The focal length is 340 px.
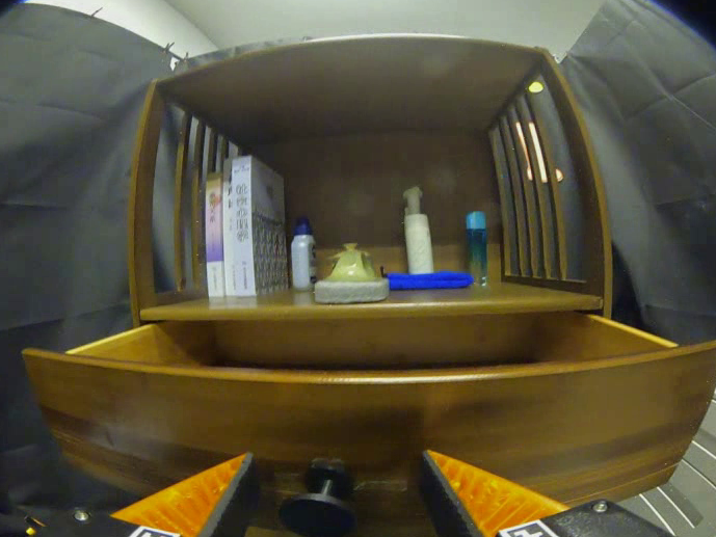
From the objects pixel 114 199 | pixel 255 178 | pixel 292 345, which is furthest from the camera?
pixel 114 199

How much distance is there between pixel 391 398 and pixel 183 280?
0.441 meters

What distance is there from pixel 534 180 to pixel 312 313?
0.403 m

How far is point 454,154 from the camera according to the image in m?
0.683

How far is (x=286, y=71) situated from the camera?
41.5 centimetres

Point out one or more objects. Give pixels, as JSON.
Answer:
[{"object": "round black knob", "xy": [320, 510]}]

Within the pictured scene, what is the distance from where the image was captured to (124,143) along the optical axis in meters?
0.903

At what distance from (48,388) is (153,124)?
38.6 cm

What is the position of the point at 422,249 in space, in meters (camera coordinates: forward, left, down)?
(0.604, -0.115, -0.040)

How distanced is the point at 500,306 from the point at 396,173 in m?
0.472

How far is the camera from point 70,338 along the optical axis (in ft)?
2.171

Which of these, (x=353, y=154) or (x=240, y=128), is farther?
(x=353, y=154)

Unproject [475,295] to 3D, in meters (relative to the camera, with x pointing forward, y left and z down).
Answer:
(0.394, -0.142, 0.034)

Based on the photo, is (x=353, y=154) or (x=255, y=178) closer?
(x=255, y=178)

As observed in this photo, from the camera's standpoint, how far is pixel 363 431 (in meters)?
0.136

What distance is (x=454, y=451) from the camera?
0.135 m

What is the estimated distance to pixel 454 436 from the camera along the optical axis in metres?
0.134

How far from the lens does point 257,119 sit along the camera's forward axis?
1.904ft
